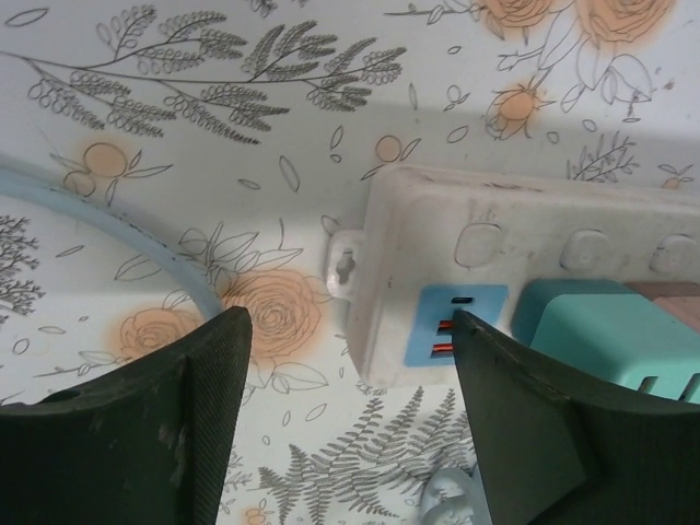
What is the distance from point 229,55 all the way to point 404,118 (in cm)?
5.9

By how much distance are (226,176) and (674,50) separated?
0.554 feet

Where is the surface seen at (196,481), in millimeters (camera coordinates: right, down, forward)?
(-34, 50, 98)

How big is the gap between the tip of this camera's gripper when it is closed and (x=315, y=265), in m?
0.03

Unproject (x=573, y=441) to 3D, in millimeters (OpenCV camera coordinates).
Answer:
(37, 29, 68)

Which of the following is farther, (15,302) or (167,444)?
(15,302)

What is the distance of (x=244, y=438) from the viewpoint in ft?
0.63

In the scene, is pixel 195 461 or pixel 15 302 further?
pixel 15 302

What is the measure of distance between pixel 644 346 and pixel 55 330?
190 mm

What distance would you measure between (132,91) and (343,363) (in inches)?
5.07

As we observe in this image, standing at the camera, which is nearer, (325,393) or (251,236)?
(251,236)

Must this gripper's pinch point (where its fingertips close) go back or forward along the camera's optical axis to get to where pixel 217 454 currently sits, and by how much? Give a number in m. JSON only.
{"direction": "back", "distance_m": 0.037}

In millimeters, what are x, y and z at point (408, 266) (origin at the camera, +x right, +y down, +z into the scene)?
(20, 1, 138)

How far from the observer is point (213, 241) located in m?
0.15

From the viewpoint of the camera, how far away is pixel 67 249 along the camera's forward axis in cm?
13.8

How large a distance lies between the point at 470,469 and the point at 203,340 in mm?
201

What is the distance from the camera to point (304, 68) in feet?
0.43

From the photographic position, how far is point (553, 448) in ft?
0.25

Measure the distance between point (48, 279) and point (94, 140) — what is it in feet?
0.17

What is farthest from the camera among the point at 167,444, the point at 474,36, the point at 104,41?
the point at 474,36

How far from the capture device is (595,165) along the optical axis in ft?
0.56

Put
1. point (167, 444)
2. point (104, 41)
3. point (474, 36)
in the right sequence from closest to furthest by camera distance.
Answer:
point (167, 444) < point (104, 41) < point (474, 36)

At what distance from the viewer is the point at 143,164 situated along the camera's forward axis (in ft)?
0.43

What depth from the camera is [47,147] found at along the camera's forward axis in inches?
4.87

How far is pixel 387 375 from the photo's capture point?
0.16m

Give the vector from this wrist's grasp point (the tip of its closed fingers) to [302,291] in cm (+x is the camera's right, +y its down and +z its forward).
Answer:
(-1.8, -0.8, 1.6)

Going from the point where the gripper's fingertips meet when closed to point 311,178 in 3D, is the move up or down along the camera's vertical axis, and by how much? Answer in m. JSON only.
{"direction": "up", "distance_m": 0.048}
